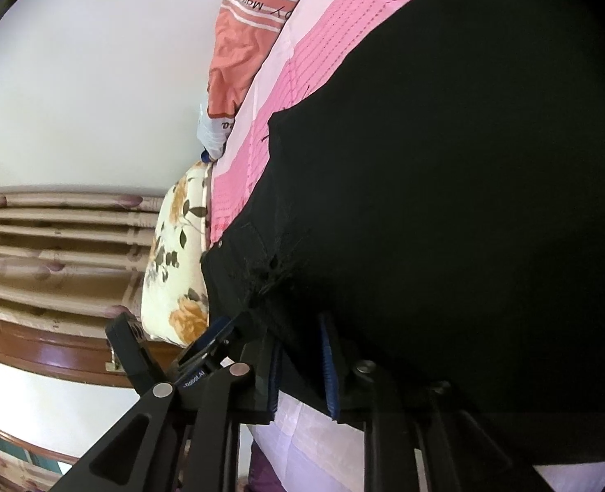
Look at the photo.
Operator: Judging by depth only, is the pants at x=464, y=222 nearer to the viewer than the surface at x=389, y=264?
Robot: yes
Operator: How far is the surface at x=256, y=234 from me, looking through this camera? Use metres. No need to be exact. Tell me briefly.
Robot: Approximately 0.26 m.
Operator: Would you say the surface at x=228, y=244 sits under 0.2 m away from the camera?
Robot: no
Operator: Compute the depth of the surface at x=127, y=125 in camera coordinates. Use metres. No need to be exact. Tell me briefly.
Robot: Looks like 0.65 m.
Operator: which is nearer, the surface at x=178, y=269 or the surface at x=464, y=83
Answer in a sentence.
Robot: The closer one is the surface at x=464, y=83.
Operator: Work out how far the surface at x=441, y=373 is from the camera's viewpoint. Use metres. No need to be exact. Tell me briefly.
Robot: Maybe 0.08 m.
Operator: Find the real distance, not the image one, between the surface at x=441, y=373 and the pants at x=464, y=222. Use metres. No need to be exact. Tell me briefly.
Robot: Roughly 0.06 m.
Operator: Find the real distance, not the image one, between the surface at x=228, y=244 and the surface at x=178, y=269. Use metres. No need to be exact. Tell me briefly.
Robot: Roughly 0.48 m in a straight line.
